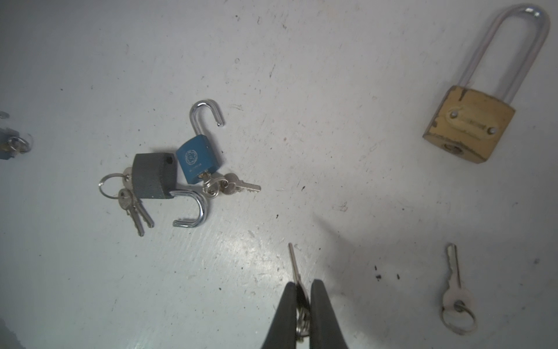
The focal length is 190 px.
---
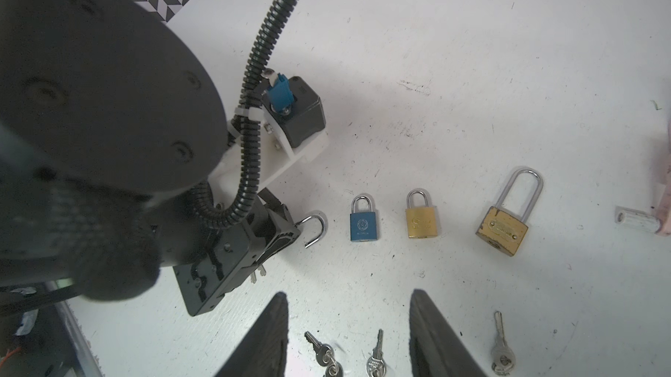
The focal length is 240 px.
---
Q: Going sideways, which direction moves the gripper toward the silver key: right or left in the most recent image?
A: right
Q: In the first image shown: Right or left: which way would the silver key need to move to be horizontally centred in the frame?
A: right
